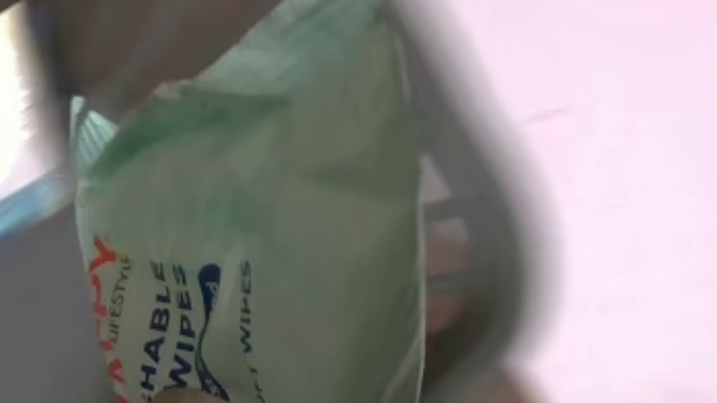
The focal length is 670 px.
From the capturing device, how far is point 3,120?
0.345m

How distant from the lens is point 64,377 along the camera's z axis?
1.261 feet

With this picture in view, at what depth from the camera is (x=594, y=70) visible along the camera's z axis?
50.9 centimetres

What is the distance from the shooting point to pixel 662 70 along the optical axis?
1.571ft

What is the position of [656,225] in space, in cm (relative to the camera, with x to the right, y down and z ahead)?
(23.1, 1.9, 52.2)

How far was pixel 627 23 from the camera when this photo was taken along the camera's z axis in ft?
1.577

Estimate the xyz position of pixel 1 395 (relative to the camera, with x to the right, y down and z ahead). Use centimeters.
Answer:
(-20.0, 10.9, 36.4)

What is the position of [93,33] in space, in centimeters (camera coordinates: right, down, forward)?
(-15.5, -9.8, 38.8)

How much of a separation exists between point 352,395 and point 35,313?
0.368 metres

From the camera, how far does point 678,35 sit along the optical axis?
1.522 feet

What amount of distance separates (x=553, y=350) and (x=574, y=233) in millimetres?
134

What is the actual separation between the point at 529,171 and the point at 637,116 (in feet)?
0.344

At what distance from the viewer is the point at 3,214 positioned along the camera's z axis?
360 mm

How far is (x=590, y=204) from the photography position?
1.805 feet

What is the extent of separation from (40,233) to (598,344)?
46.9cm

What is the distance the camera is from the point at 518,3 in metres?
0.526
